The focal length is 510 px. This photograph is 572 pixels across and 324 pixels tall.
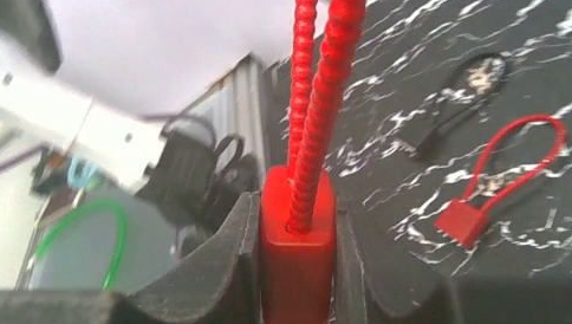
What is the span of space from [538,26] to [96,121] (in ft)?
1.48

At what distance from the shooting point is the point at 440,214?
460 mm

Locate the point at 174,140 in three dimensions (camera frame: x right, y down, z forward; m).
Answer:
(-0.118, -0.024, 0.549)

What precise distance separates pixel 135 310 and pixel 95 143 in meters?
0.50

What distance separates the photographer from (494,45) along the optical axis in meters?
0.52

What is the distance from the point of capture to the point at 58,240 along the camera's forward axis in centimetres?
95.1

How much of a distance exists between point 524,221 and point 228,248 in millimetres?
364

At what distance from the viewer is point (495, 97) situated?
48.5 centimetres

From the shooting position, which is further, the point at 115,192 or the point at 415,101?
the point at 115,192

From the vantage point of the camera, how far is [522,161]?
17.02 inches

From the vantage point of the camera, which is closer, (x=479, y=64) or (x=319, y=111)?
(x=319, y=111)

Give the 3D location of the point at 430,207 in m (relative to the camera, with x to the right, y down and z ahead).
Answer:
(0.134, 0.042, 0.470)

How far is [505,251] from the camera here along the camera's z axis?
15.87 inches

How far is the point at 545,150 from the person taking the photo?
0.42m

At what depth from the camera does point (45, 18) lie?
13.2 cm

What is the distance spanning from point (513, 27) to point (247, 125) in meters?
0.39

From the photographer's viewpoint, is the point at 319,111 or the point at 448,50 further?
the point at 448,50
